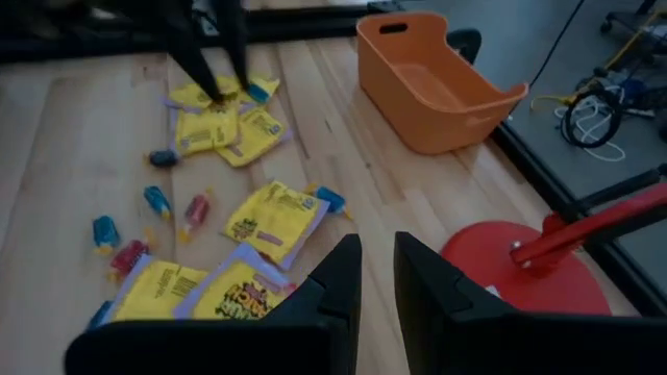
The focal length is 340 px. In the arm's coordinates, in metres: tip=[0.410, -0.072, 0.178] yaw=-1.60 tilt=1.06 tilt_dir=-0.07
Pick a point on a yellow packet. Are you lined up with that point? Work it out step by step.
Yellow packet: pixel (158, 282)
Spot straight below the gripper: (332, 374)
Gap right in the picture ≈ -0.141 m
Gap up in the picture ≈ 0.060 m
Picture right, in the arm's axes = (cos(yaw), sin(yaw)) = (cos(-1.60), sin(-1.60)) = (-0.029, -1.000)
Picture up, in the arm's axes = (-sin(yaw), cos(yaw)) = (1.000, -0.029)
Move = gap right · picture right + gap up · picture up = -0.141 · (-0.029, -1.000) + 0.060 · (1.000, -0.029) = (0.064, 0.139) m
New position = tip + move = (0.410, -0.072) + (0.064, 0.139) = (0.474, 0.067) m
Distance to move = √(0.064² + 0.139²) = 0.153 m
Lined up (within 0.02 m)? 0.153 ≥ 0.02, so no
